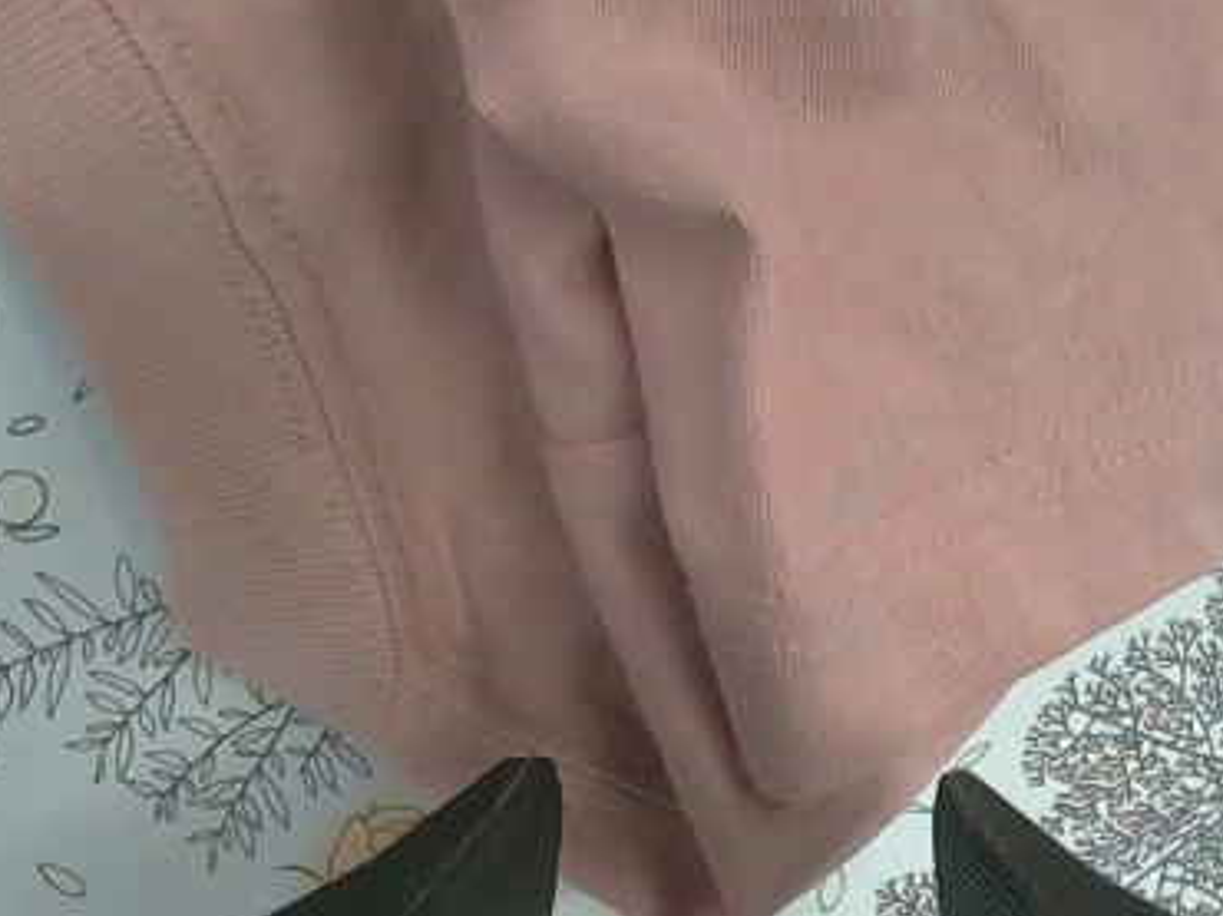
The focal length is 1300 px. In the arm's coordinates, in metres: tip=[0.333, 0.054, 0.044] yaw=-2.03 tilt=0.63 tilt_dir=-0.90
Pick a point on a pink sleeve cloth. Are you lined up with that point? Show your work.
Pink sleeve cloth: pixel (682, 295)
Spot straight below the gripper: (728, 784)
Error right in the picture ≈ -0.007 m
Error up in the picture ≈ 0.055 m
Picture right, in the arm's axes = (cos(yaw), sin(yaw)) = (cos(-2.03), sin(-2.03)) = (-0.443, -0.896)
Picture up, in the arm's axes = (-sin(yaw), cos(yaw)) = (0.896, -0.443)
Move = error right × picture right + error up × picture up = -0.007 × (-0.443, -0.896) + 0.055 × (0.896, -0.443) = (0.052, -0.018) m
New position = tip + move = (0.333, 0.054) + (0.052, -0.018) = (0.385, 0.036) m
Length of the move = √(0.052² + (-0.018)²) = 0.055 m
Lined up (within 0.02 m)? 0.055 ≥ 0.02, so no
